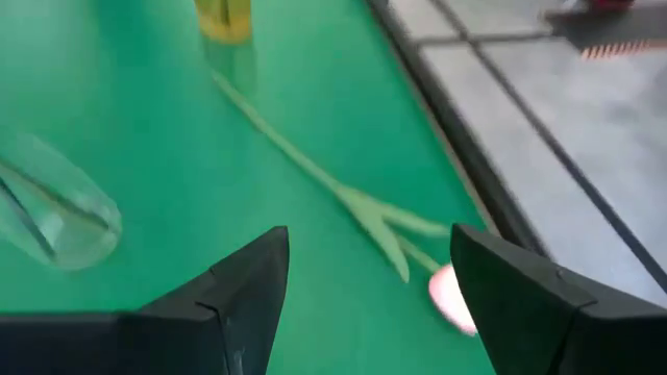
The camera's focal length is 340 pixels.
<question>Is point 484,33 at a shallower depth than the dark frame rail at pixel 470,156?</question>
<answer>No</answer>
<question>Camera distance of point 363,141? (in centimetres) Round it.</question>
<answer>34 cm</answer>
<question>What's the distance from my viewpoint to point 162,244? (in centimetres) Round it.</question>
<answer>25 cm</answer>
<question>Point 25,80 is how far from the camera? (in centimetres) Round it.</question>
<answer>32 cm</answer>
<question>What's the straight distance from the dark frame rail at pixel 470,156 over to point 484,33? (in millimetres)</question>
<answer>2130 mm</answer>
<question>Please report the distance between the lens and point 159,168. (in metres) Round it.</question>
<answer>0.29 m</answer>
